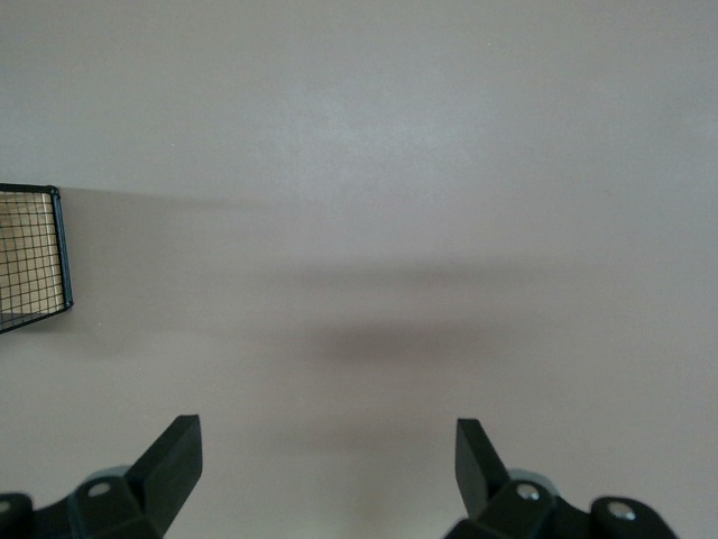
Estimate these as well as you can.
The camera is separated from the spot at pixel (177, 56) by 51 centimetres.
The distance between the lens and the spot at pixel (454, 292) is 54 centimetres.
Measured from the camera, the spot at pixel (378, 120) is 51 centimetres away.
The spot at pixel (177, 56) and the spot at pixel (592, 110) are 49 centimetres apart.
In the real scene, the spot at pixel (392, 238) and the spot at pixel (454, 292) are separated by 10 centimetres, point to point.
